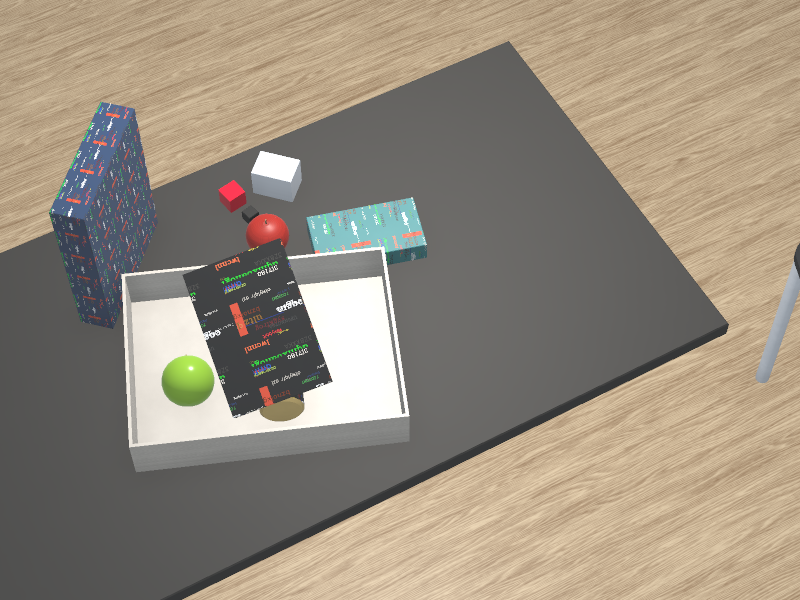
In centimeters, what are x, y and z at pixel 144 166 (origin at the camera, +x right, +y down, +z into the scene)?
(-38.9, -20.3, 257.9)

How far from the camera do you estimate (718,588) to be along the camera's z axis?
326.7 centimetres

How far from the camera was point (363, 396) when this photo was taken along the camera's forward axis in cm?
252.7

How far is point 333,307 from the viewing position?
8.581 ft

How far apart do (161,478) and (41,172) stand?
1.553 metres

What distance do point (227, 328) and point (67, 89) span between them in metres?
1.694

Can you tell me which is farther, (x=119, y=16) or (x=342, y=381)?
(x=119, y=16)

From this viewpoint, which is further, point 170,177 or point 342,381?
point 170,177

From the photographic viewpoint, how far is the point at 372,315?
260.7 cm

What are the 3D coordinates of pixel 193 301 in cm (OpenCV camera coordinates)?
(-29.9, 0.2, 245.8)

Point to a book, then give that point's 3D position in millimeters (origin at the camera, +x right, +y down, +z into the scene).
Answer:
(257,328), at (-206, 41, 2447)

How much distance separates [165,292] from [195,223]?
15.2 cm

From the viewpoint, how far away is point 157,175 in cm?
382.7

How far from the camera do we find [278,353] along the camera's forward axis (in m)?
2.441

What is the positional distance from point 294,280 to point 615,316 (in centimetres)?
51.2

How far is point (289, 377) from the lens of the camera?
2.437 meters

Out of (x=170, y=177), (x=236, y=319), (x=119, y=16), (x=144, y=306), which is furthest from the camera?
(x=119, y=16)

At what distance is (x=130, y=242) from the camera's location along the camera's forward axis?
259.1 centimetres
